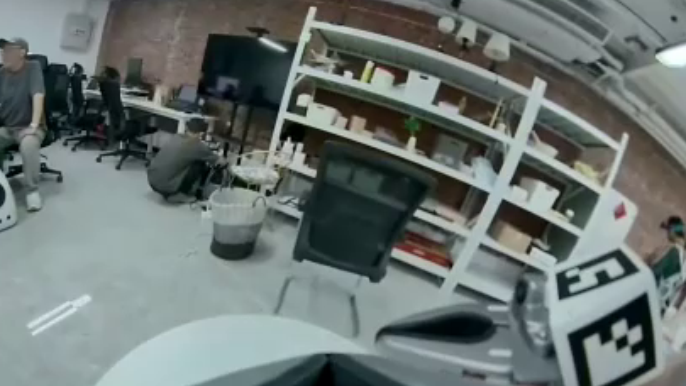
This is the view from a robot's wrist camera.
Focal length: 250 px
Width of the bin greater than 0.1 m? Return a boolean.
True
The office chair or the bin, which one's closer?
Looking at the bin and the office chair, the camera sits closer to the office chair.
